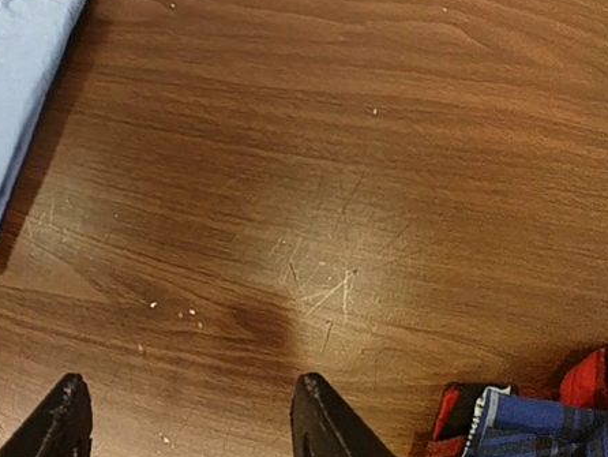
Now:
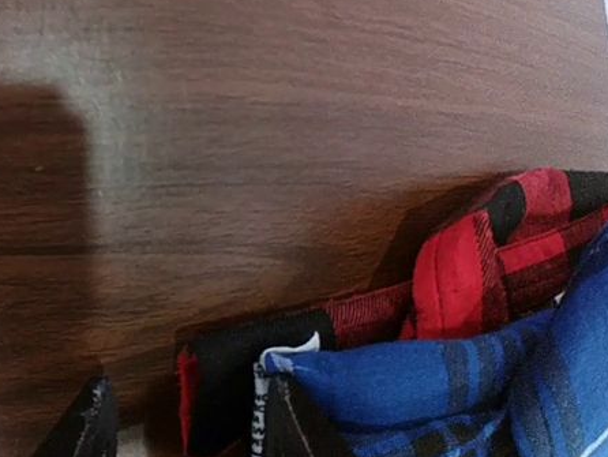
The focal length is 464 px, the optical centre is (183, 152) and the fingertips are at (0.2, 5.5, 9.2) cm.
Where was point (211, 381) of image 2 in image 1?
[458, 405]
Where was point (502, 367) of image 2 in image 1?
[592, 423]
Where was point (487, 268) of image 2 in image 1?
[598, 377]
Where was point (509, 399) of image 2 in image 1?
[589, 437]
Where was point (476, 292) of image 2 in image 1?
[591, 390]
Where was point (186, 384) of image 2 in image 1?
[445, 405]
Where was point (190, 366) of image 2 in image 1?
[450, 396]
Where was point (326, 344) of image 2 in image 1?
[514, 392]
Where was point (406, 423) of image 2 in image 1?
[537, 433]
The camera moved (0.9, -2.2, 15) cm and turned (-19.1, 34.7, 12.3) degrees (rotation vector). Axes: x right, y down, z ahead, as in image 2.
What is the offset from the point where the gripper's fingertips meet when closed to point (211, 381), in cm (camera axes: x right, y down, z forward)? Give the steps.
In image 1: (458, 405)
Lens distortion: too large to triangulate
Depth ≈ 9.6 cm
Right of the camera ≈ 0.6 cm
Down from the camera ≈ 5.2 cm
From the fingertips = (right, down, depth) - fingertips = (0.6, 5.2, 9.6) - (0.2, 5.5, 9.2) = (0.4, -0.3, 0.4) cm
Between the fingers? yes
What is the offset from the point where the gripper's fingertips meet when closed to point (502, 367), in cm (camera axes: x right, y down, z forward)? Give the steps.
In image 1: (592, 423)
Lens distortion: too large to triangulate
Depth ≈ 8.1 cm
Right of the camera ≈ 7.3 cm
Down from the camera ≈ 4.9 cm
From the fingertips = (right, down, depth) - fingertips = (7.3, 4.9, 8.1) - (0.2, 5.5, 9.2) = (7.1, -0.6, -1.1) cm
Between the fingers? no
